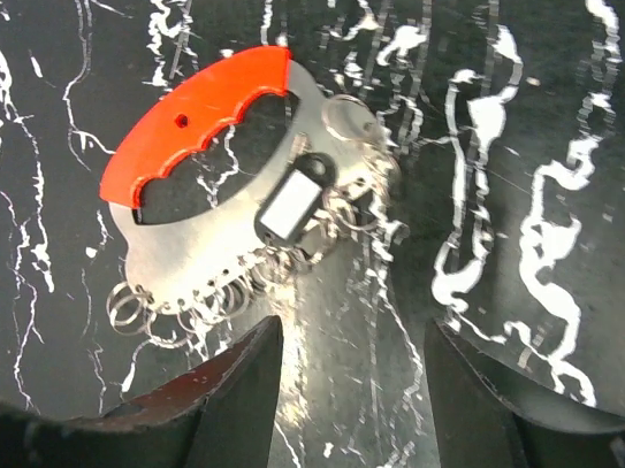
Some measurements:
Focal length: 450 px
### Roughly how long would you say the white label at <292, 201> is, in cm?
At its longest, the white label at <292, 201> measures roughly 3.0cm.

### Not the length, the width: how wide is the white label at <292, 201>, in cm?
The span of the white label at <292, 201> from edge to edge is 1.5cm.

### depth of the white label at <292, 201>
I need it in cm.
In this image, the depth of the white label at <292, 201> is roughly 20.9cm.

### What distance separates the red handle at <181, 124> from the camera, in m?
The depth of the red handle at <181, 124> is 0.215m.

